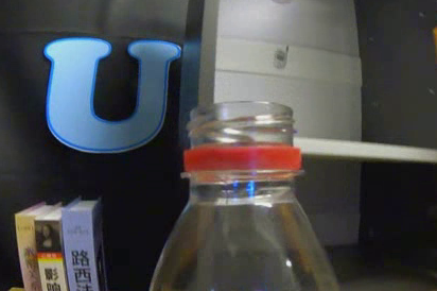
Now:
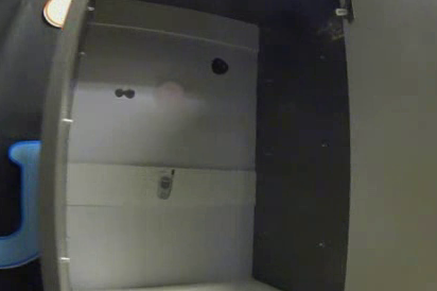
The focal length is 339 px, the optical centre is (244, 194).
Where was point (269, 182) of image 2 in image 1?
[375, 64]
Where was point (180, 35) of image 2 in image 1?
out of view
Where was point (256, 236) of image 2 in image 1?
[365, 117]
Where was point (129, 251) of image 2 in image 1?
hidden
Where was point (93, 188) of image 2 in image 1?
[217, 60]
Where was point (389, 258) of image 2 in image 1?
out of view
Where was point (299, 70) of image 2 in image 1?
out of view
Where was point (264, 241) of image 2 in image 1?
[374, 118]
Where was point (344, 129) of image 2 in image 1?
out of view
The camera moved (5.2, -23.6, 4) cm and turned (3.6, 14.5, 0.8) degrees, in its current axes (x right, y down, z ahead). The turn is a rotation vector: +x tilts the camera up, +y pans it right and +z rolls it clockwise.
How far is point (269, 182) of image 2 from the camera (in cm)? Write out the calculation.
Match in image 1: (375, 64)
Lens distortion: too large to triangulate
Estimated depth ≈ 62.8 cm
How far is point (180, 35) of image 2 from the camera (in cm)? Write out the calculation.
Match in image 1: out of view, so can't triangulate
Estimated depth ≈ 60.4 cm
